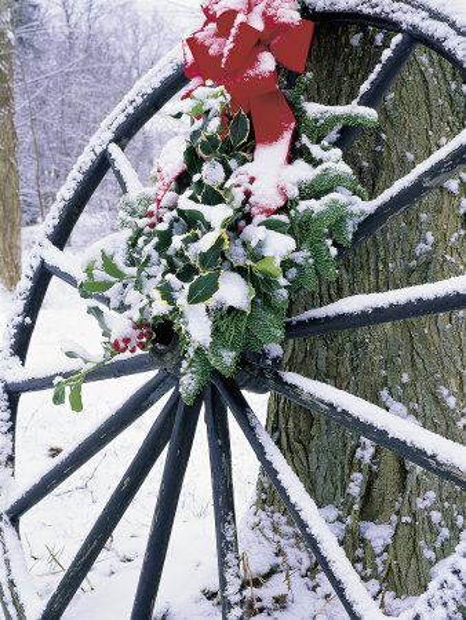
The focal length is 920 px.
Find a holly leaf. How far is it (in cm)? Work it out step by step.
Pixel: (239, 128)
Edge pixels: (236, 148), (241, 110)
Apparent size = √((241 − 236)² + (148 − 110)²) = 38 px
Physical size ≈ 5.2 cm
Depth = focal length × physical size / apparent size = 920 × 5.2 / 38 = 125.9 cm
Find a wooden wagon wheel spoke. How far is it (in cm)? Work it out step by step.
Pixel: (93, 444)
Edge pixels: (8, 517), (170, 376)
Apparent size = √((170 − 8)² + (517 − 376)²) = 215 px
Physical size ≈ 35.0 cm
Depth = focal length × physical size / apparent size = 920 × 35.0 / 215 = 149.8 cm
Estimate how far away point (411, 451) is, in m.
1.22
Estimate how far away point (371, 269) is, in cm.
154.0
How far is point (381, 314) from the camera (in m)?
1.29
